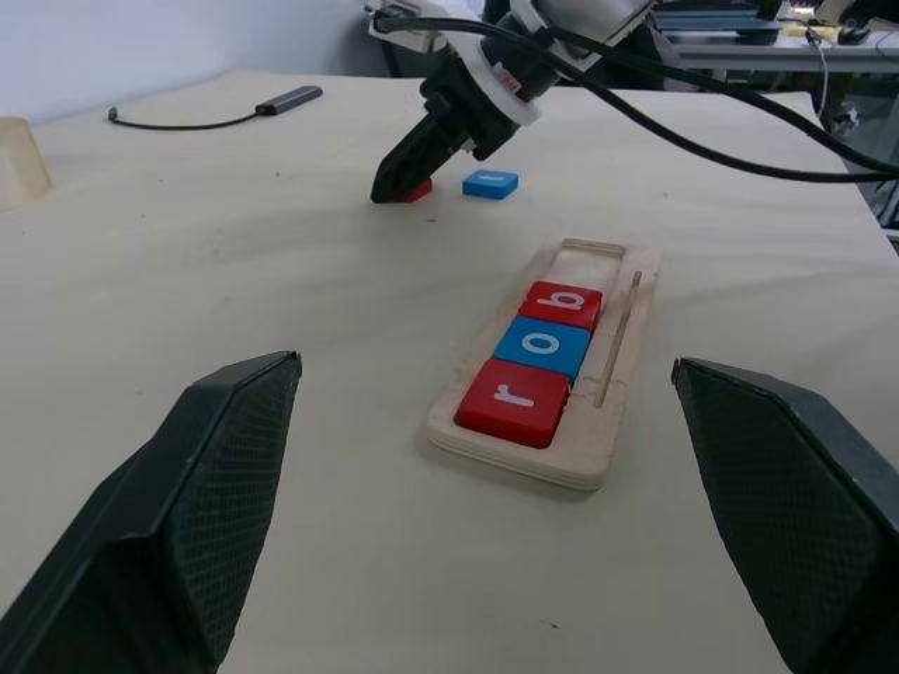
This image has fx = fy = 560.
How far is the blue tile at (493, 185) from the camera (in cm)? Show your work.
Real size ~ 4.2 cm
Edges: (462, 185), (517, 185)
Apparent size = 517 - 462 = 55 px
Depth = focal length * real size / apparent size = 560 * 4.2 / 55 = 42.8 cm
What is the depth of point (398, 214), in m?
0.393
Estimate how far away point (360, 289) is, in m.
0.304
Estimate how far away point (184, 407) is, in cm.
7.1
